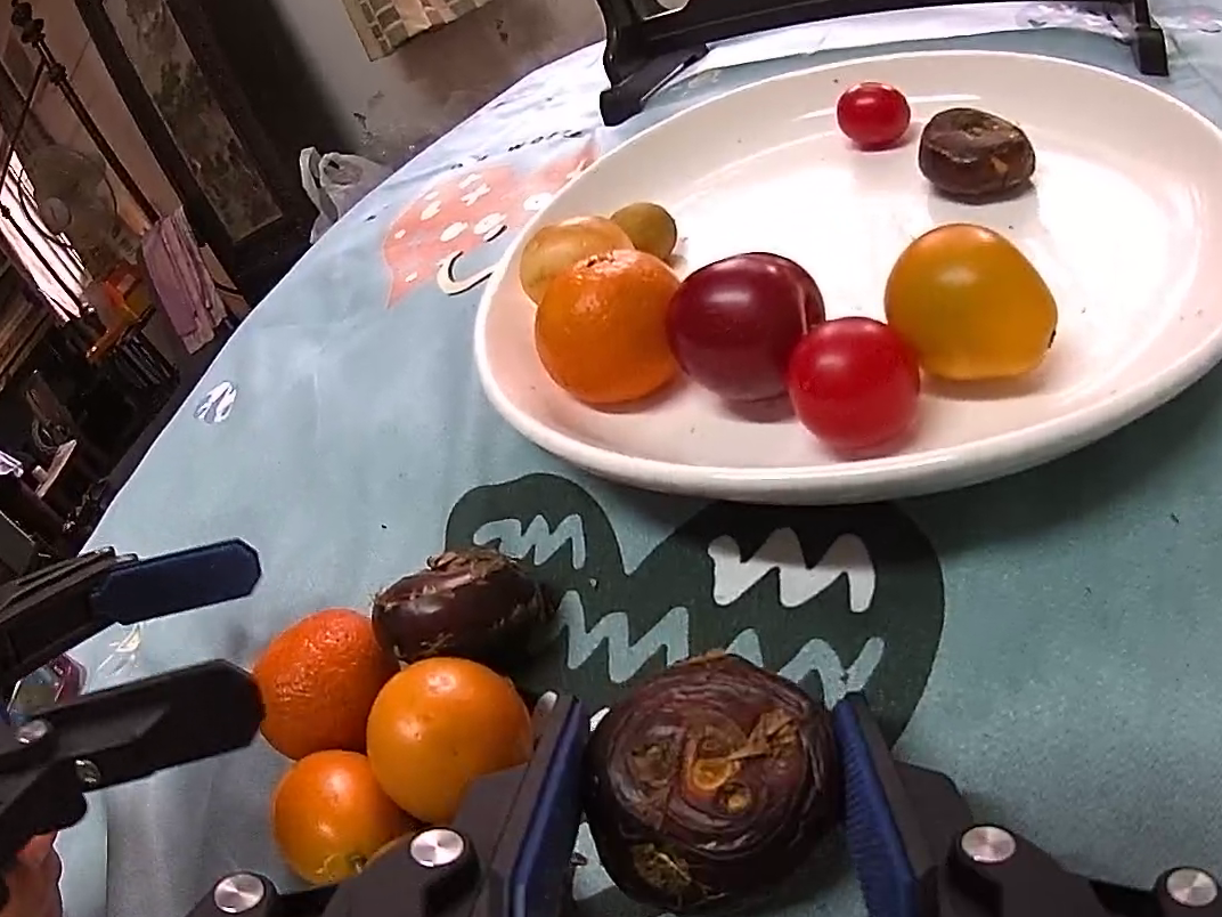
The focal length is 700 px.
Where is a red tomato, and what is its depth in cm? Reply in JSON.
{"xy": [854, 375], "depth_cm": 14.2}
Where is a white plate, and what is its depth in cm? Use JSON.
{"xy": [1146, 226], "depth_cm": 17.4}
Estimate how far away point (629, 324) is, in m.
0.177
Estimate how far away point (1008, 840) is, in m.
0.077
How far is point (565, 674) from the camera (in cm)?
16.4
